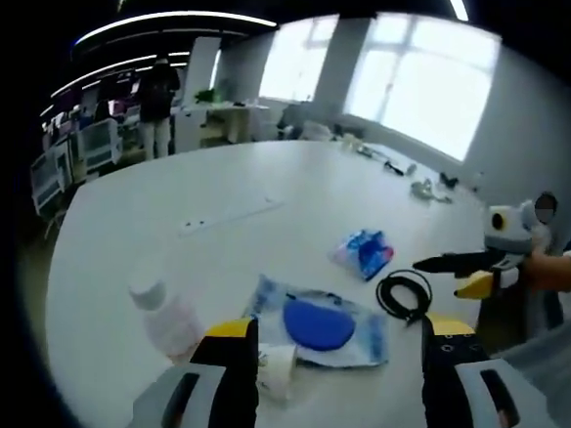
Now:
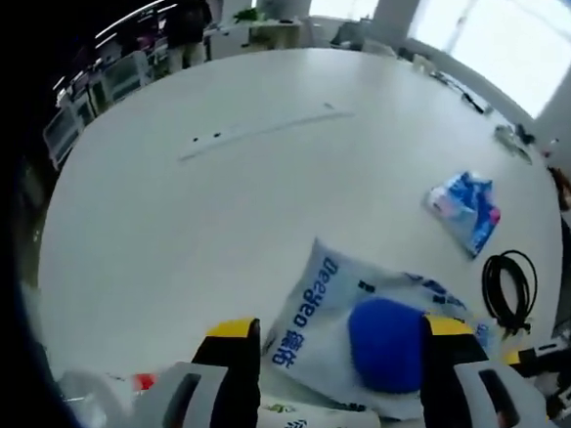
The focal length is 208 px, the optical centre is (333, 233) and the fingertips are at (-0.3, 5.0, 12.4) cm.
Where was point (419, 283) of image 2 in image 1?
[323, 295]
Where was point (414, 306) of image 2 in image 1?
[321, 305]
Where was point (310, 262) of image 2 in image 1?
[258, 287]
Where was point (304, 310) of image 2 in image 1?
[255, 311]
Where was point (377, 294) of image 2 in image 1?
[298, 300]
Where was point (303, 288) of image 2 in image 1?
[253, 302]
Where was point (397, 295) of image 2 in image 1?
[310, 300]
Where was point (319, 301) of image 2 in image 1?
[262, 305]
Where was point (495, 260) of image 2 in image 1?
[387, 279]
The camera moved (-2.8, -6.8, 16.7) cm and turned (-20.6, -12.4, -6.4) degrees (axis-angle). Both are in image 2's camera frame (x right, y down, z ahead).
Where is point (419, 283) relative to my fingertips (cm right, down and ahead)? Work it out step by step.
Match in image 1: (323, 295)
Lens distortion: small
With the camera's turn undone = (323, 295) rotated by (20.6, 12.4, 6.4) degrees = (366, 220)
Disparity in y = 220 − 283 = -63 px
Pixels from centre = 220 − 233 = -13 px
Depth = (focal length × move down − pixels from centre × move ahead) / disparity = (208 × (-6.8) − (-13) × 16.7) / (-63) = (-1414.4 − (-217.1)) / (-63) = -1197.3 / (-63) = 19.0 cm
Right of the camera ≈ 8.6 cm
Down from the camera ≈ 5.0 cm
From the fingertips = (right, down, depth) − fingertips = (8.6, 5.0, 19.0) − (-0.3, 5.0, 12.4) = (8.9, 0.0, 6.6) cm
Between the fingers? no
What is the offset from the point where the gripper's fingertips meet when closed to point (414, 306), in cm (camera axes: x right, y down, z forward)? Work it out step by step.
Match in image 1: (321, 305)
Lens distortion: small
With the camera's turn undone = (321, 305) rotated by (20.6, 12.4, 6.4) degrees = (363, 228)
Disparity in y = 228 − 306 = -78 px
Pixels from centre = 228 − 233 = -5 px
Depth = (focal length × move down − pixels from centre × move ahead) / disparity = (208 × (-6.8) − (-5) × 16.7) / (-78) = (-1414.4 − (-83.5)) / (-78) = -1330.9 / (-78) = 17.1 cm
Right of the camera ≈ 7.4 cm
Down from the camera ≈ 6.7 cm
From the fingertips = (right, down, depth) − fingertips = (7.4, 6.7, 17.1) − (-0.3, 5.0, 12.4) = (7.7, 1.7, 4.7) cm
Between the fingers? no
